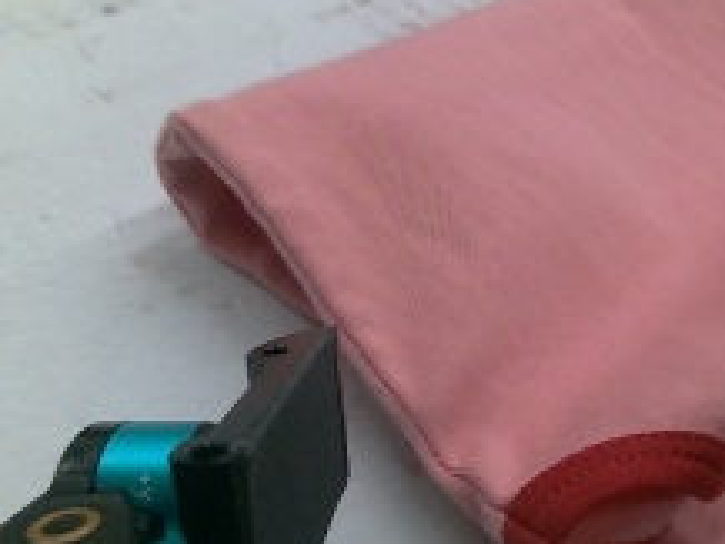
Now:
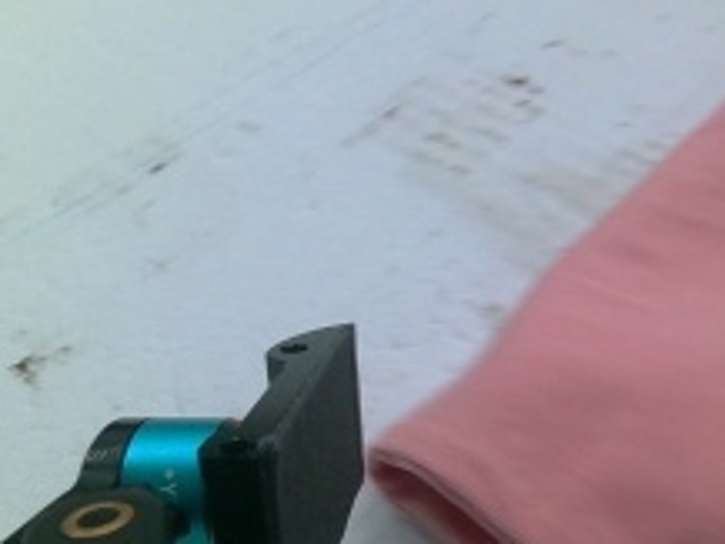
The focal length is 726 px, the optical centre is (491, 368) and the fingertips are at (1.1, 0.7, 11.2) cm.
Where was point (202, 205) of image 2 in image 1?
[156, 48]
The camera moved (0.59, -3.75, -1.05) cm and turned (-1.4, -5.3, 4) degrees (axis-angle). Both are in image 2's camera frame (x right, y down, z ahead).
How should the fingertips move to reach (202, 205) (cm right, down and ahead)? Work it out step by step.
Match in image 1: (156, 48)
Lens distortion: small
Corrected for the turn = (156, 48) rotated by (1.4, 5.3, -4) degrees = (210, 61)
Parallax in y = 61 - 205 = -144 px
Pixels from centre = 61 - 368 = -307 px
Depth = (focal length * move down - pixels from centre * move ahead) / parallax = (726 * (-3.75) - (-307) * (-1.05)) / (-144) = (-2722.5 - 322.35) / (-144) = -3044.85 / (-144) = 21.1 cm
Right of the camera = (x - centre x) * depth / focal length = (202 - 491) * 21.1 / 726 = -8.4 cm
Down from the camera = (y - centre y) * depth / focal length = (205 - 368) * 21.1 / 726 = -4.7 cm
From the fingertips = (right, down, depth) - fingertips = (-8.4, -4.7, 21.1) - (1.1, 0.7, 11.2) = (-9.5, -5.4, 9.9) cm
Between the fingers? no
